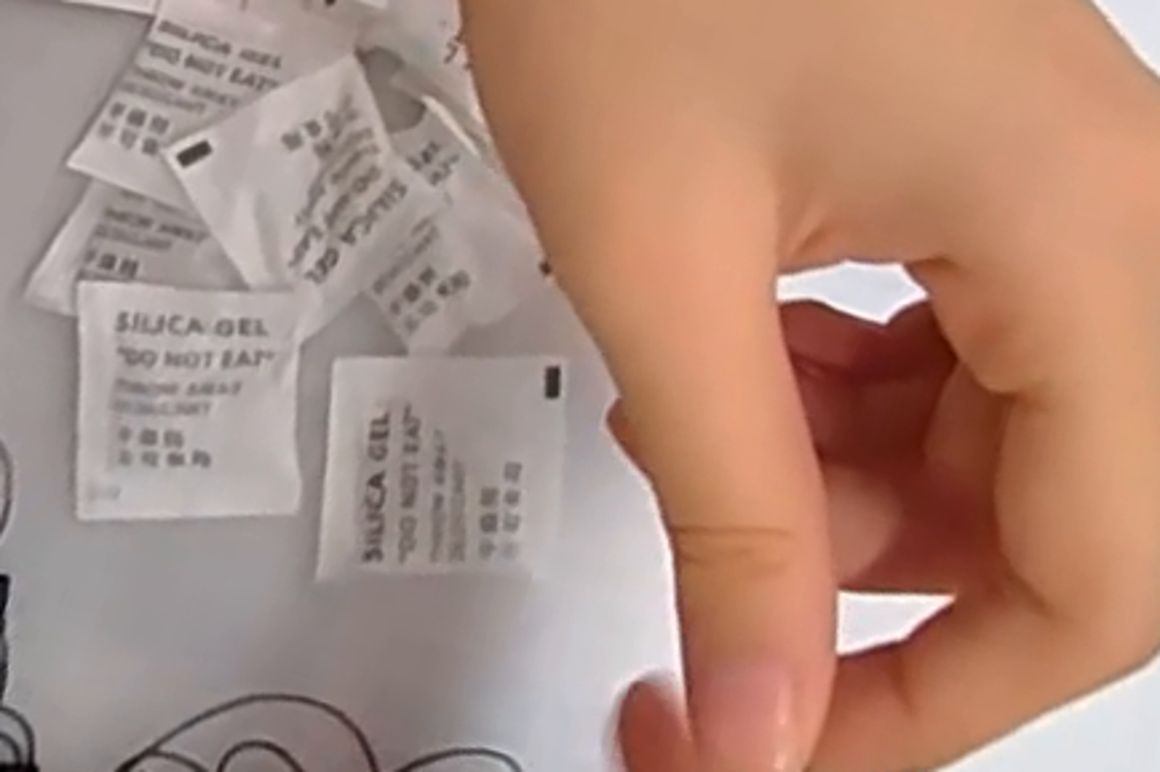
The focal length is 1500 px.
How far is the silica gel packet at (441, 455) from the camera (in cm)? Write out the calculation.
Edge pixels: (323, 467), (562, 467)
Real size: about 4.3 cm
Apparent size = 562 - 323 = 239 px
Distance from the camera = focal length * real size / apparent size = 1500 * 4.3 / 239 = 27.0 cm
